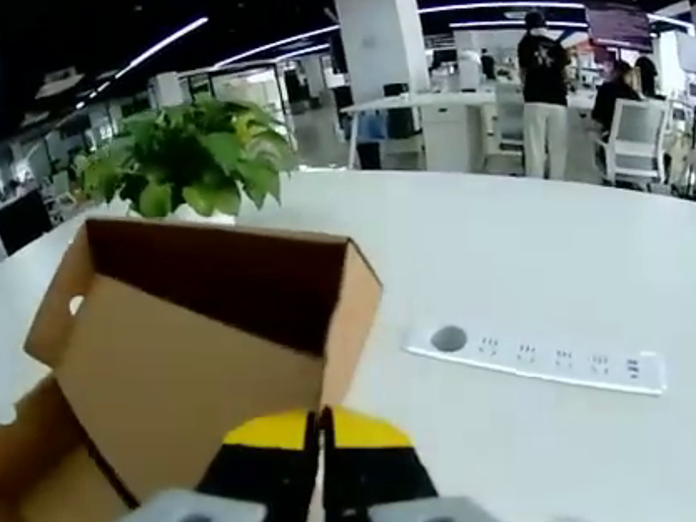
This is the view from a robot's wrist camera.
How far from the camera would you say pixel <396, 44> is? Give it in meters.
4.596 m
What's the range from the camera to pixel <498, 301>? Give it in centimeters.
40.4 cm
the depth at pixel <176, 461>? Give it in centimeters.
14.2 cm
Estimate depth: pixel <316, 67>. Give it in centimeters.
545.0 cm
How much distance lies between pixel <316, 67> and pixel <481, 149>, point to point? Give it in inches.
149.9 in
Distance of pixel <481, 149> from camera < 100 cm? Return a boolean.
False
